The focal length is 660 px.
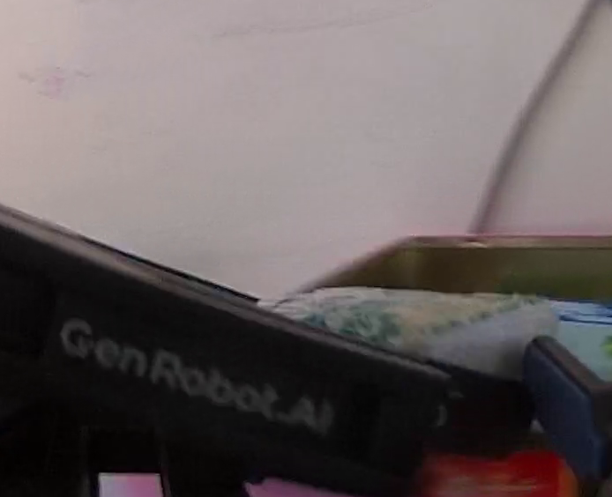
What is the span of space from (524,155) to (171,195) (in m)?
0.29

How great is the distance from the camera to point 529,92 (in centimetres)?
43.6

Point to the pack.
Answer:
(419, 313)

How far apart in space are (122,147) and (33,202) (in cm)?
12.9

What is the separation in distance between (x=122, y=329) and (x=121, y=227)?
519 mm

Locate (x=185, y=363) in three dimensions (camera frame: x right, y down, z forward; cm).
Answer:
(-1.6, 1.5, 8.5)

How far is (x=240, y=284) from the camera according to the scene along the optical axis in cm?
55.3

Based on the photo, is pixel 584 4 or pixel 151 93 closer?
pixel 584 4

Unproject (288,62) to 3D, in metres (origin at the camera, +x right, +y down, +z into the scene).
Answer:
(-0.016, -0.141, 0.487)

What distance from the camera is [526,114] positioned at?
1.447 ft

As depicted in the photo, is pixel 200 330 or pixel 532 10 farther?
pixel 532 10

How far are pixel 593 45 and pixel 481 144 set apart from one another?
4.30 inches

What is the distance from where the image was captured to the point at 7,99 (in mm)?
589

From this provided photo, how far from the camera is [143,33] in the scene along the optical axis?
52.1 centimetres

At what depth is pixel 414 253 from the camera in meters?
0.46

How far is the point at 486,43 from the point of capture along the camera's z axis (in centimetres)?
43.6

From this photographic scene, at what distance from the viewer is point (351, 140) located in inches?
19.22
